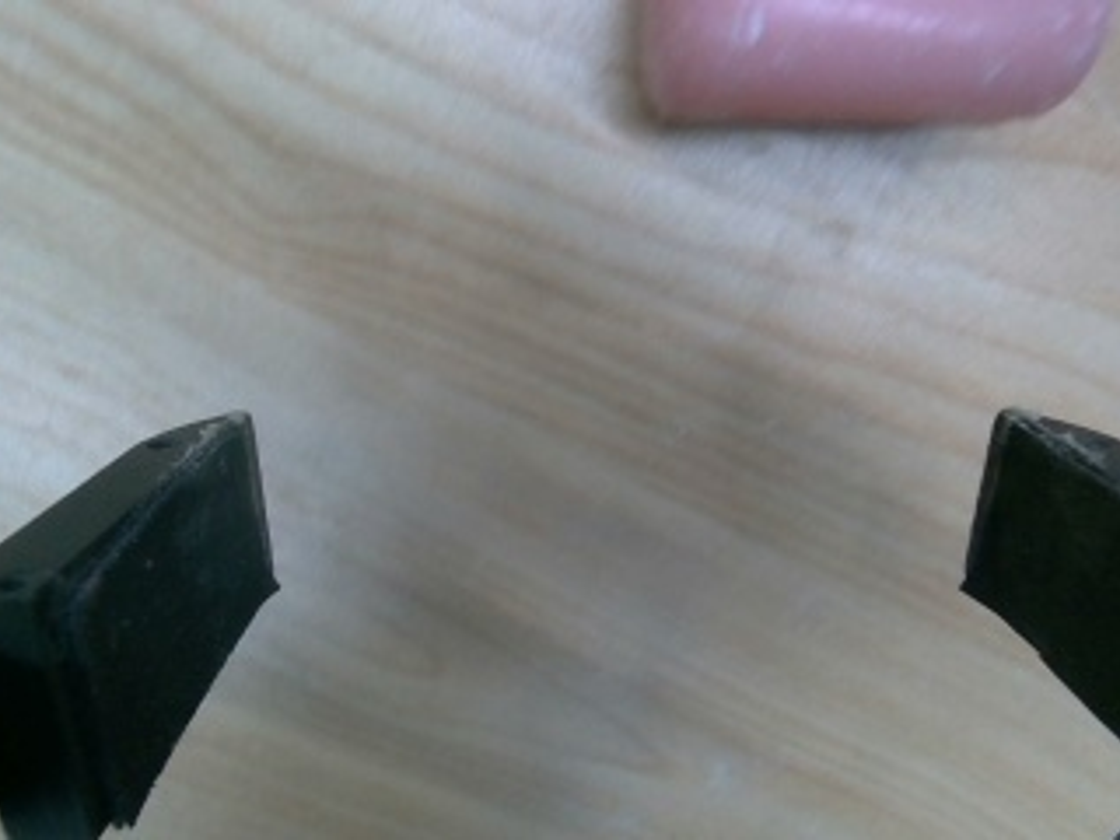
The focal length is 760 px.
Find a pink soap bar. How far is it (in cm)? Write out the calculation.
Pixel: (750, 61)
Edge pixels: (642, 61), (1093, 61)
Size in the image = 1093 − 642 = 451 px
Real size ≈ 5.3 cm
Distance = focal length × real size ÷ size in the image = 760 × 5.3 ÷ 451 = 8.9 cm
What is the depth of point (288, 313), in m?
0.114
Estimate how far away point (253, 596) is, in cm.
8.7
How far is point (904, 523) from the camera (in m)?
0.132
